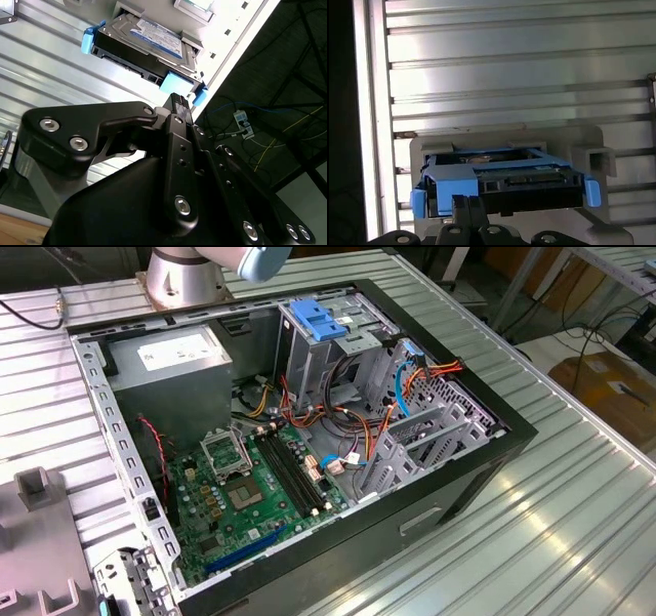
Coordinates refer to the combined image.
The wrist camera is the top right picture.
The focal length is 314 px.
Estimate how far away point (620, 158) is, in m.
0.358
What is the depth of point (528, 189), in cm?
20.0
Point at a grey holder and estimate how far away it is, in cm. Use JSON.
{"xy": [590, 156], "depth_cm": 33.9}
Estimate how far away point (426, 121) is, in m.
0.356
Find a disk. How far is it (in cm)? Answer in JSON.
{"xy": [511, 181], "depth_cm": 20.2}
